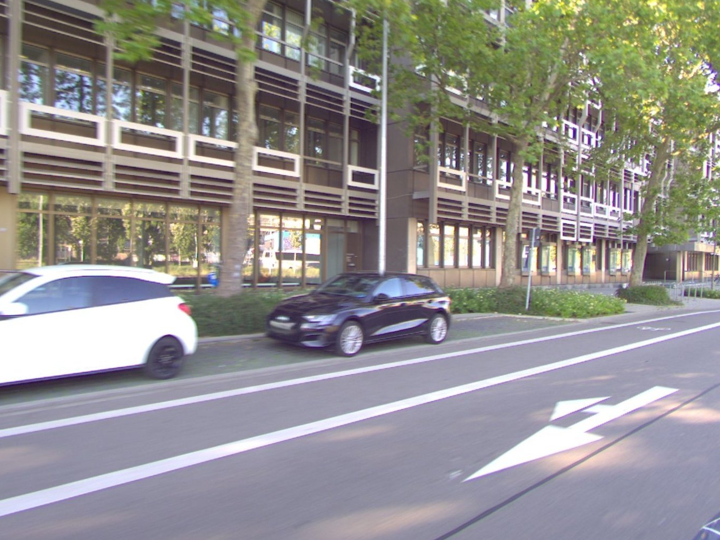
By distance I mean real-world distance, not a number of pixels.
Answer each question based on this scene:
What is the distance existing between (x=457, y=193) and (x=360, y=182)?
14.0ft

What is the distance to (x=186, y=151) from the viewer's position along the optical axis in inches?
645

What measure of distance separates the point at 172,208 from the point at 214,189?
197 cm

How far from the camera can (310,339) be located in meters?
8.91

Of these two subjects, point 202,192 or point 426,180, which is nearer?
point 202,192

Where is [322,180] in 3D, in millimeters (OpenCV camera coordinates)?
(-1633, -3651, 22332)

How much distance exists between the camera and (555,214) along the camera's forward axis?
104 feet

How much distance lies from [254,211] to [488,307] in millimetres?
9123

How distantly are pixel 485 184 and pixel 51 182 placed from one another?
2005cm

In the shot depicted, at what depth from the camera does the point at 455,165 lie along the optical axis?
27.4 meters

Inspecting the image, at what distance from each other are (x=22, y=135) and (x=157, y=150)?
3716mm

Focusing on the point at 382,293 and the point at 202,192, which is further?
the point at 202,192

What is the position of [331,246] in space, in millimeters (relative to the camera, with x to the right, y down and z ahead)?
(-1439, -1084, 25733)

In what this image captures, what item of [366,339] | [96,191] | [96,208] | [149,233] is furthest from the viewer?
[149,233]

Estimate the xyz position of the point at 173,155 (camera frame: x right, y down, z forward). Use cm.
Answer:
(-587, -348, 1604)

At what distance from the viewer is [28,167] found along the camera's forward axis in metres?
13.0

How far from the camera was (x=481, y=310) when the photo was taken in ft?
57.9

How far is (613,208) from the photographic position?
122 feet

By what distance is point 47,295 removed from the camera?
7059 mm

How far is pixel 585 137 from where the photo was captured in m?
33.5

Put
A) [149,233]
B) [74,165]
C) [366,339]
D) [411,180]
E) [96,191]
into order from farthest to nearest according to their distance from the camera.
[149,233]
[411,180]
[96,191]
[74,165]
[366,339]

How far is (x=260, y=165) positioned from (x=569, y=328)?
11032 mm

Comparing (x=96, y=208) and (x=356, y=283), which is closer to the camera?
(x=356, y=283)
